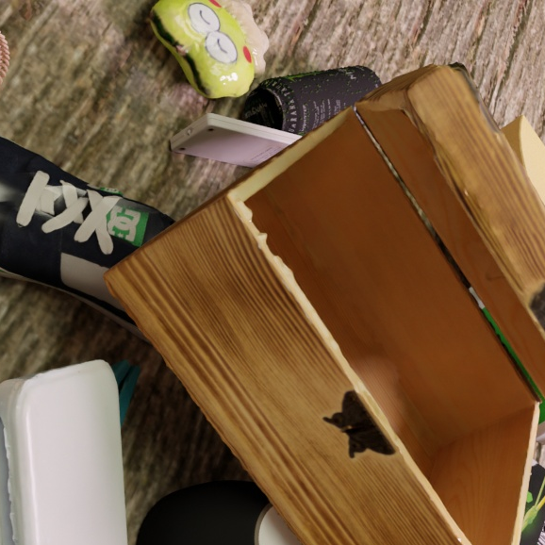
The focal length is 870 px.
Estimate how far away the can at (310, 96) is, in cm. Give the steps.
Edges: (242, 106), (380, 84)
Physical size ≈ 11.8 cm
Apparent size = √((380 − 242)² + (106 − 84)²) = 140 px
Distance = focal length × physical size ÷ apparent size = 870 × 11.8 ÷ 140 = 73.3 cm
